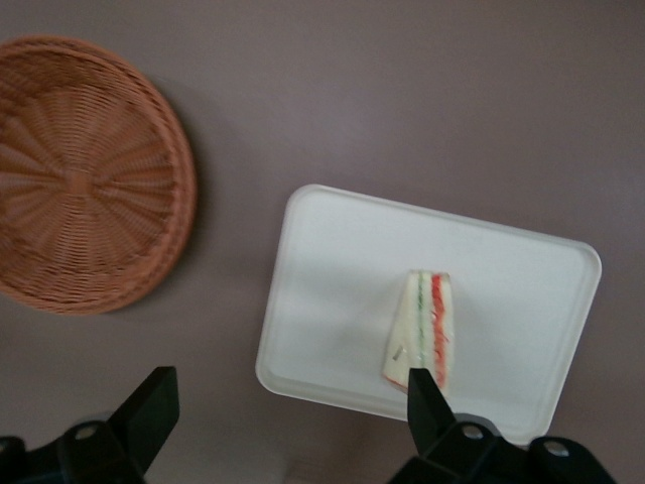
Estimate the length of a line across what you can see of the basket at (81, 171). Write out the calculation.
True span ≈ 27.6 cm
Edges: (98, 47), (98, 313)
Span in pixels = 313 - 47 = 266 px
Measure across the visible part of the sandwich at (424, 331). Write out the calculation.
True span ≈ 7.4 cm
Edges: (392, 326), (454, 336)
Span in pixels = √((454 - 392)² + (336 - 326)²) = 63 px
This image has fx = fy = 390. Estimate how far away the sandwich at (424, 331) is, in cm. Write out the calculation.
Distance from the camera = focal length × true span / span in pixels = 390 × 7.4 / 63 = 45.8 cm
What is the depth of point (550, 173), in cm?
45.0
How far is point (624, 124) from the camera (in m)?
0.44
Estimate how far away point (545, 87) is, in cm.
43.6
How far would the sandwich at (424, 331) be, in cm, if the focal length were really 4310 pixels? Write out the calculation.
Distance from the camera = focal length × true span / span in pixels = 4310 × 7.4 / 63 = 506.3 cm
